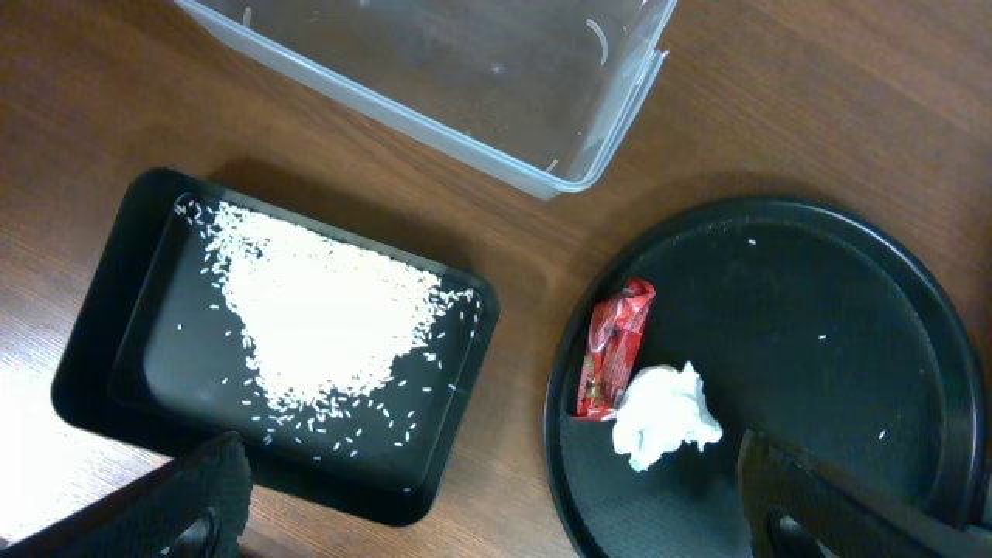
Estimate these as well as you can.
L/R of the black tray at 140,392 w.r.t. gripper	Left.
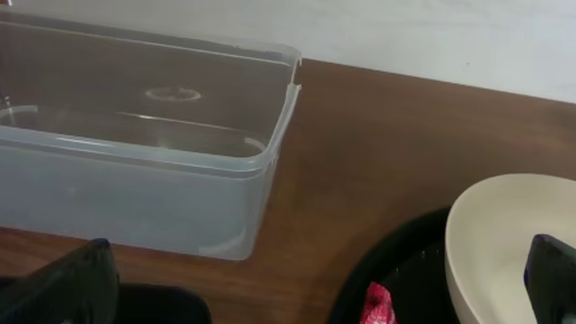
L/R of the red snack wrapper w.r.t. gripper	Right.
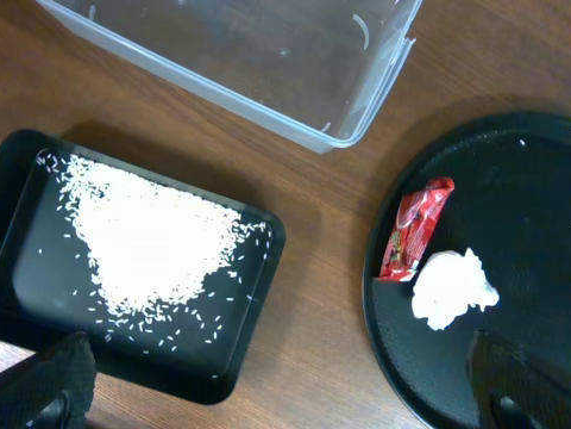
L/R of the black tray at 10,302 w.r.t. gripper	Left.
